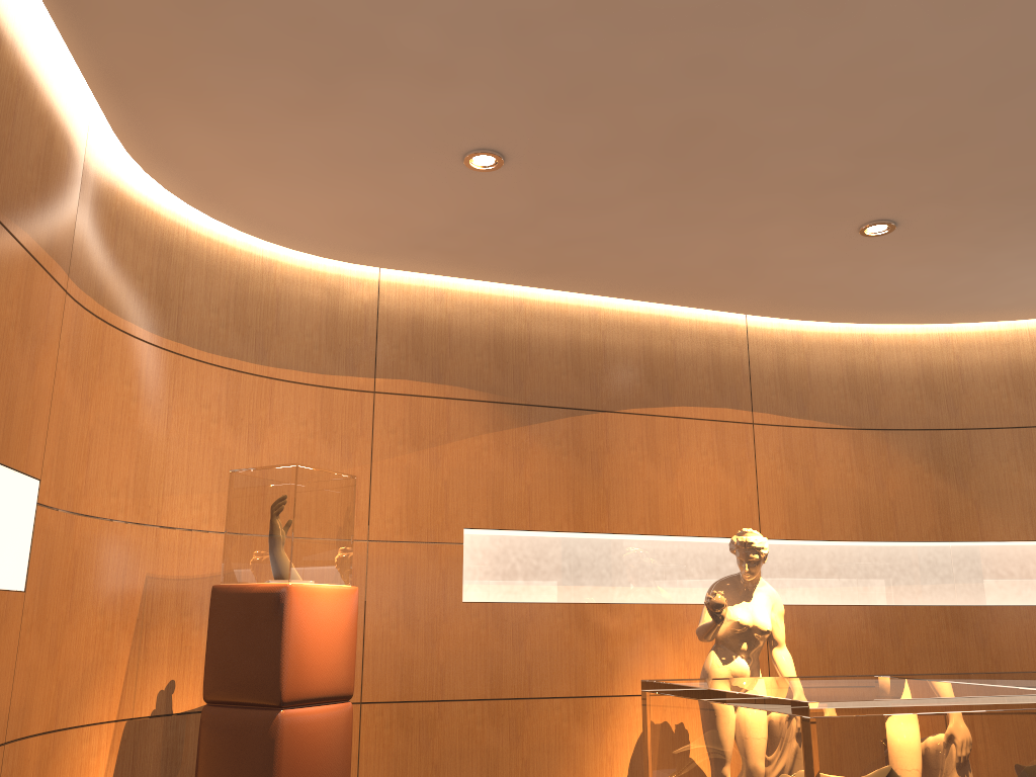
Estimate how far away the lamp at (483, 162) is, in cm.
394.4
